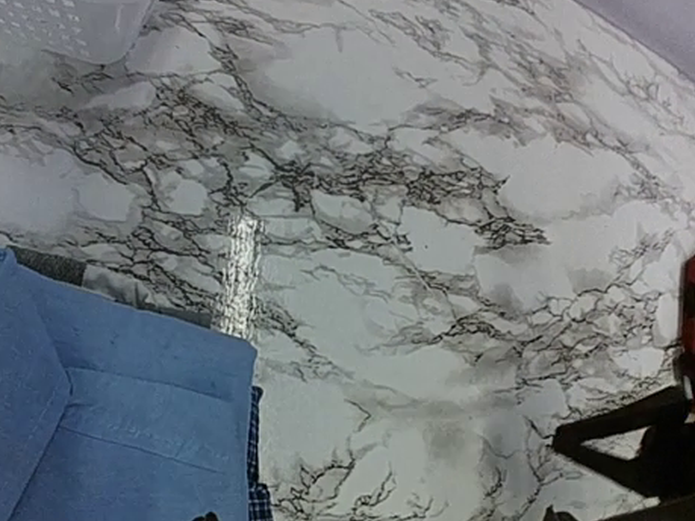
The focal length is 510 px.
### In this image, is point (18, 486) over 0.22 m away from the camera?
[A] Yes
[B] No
[B] No

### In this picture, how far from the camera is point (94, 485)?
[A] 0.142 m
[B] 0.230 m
[A] 0.142 m

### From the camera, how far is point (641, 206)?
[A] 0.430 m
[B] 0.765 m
[A] 0.430 m

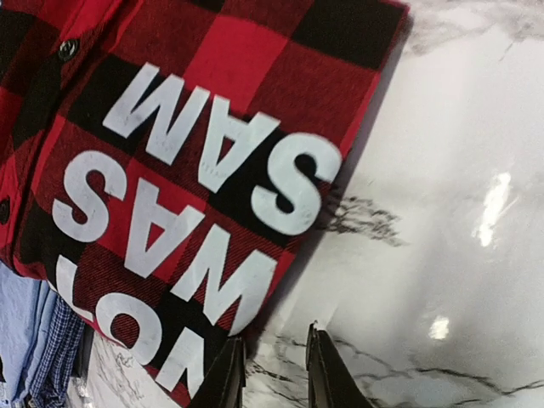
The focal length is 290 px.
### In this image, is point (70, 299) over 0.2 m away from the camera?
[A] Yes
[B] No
[B] No

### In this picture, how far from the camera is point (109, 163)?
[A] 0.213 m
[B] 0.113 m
[B] 0.113 m

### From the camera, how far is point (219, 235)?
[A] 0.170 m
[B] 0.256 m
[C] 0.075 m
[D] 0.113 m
[D] 0.113 m

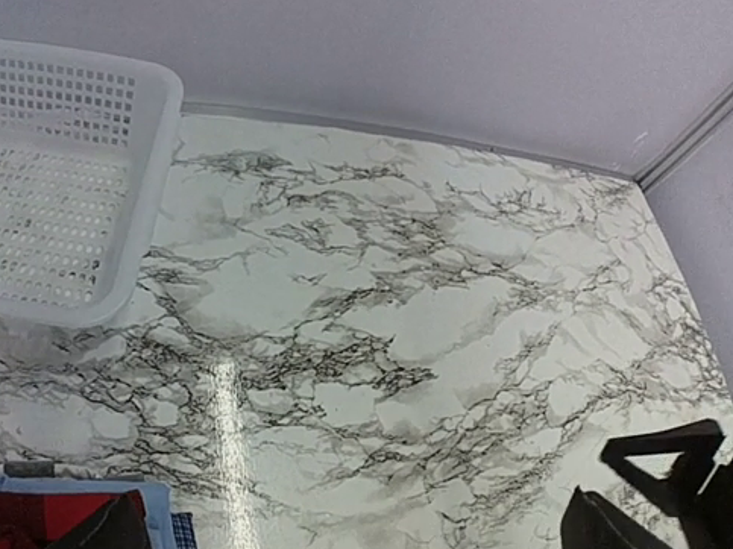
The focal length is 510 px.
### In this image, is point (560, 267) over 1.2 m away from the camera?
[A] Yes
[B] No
[B] No

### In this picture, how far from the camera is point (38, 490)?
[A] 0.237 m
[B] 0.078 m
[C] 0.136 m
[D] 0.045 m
[A] 0.237 m

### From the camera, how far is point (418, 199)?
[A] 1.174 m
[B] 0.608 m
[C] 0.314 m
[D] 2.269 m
[B] 0.608 m

